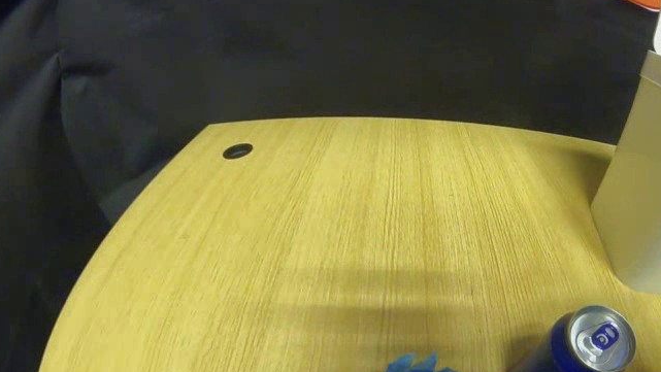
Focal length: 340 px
Prompt: What is the depth value of pixel column 373, row 101?
Response: 521 mm

Prompt: Pixel column 389, row 100 to pixel column 278, row 329, how far?
Response: 421 mm

Prompt: Please report the distance between the lens and pixel column 317, row 33.
Response: 455 mm

Prompt: What depth would a depth sensor at the camera report for pixel column 453, row 56?
Response: 441 mm

Prompt: which is deeper pixel column 278, row 329 or pixel column 253, row 17
Response: pixel column 253, row 17

